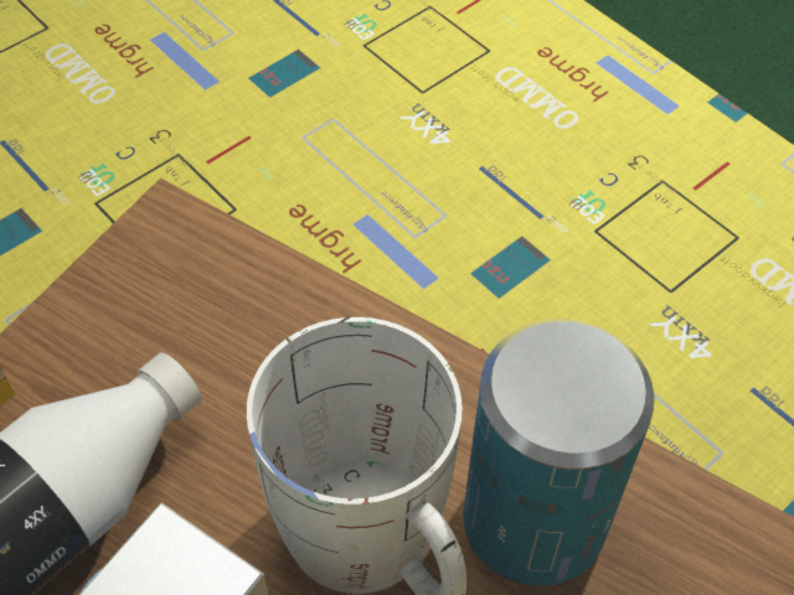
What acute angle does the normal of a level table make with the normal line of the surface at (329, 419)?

85 degrees

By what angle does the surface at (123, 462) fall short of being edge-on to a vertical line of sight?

28 degrees

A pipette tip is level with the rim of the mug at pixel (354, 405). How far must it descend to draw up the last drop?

10.6 centimetres

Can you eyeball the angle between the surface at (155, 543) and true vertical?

90 degrees

